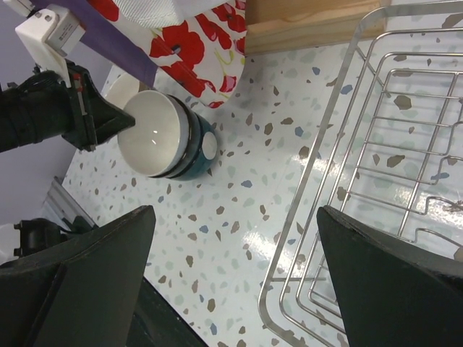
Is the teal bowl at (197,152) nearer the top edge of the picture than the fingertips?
yes
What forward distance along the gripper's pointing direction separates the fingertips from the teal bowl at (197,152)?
206 mm
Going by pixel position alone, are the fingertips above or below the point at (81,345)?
above
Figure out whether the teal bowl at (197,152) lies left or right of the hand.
left
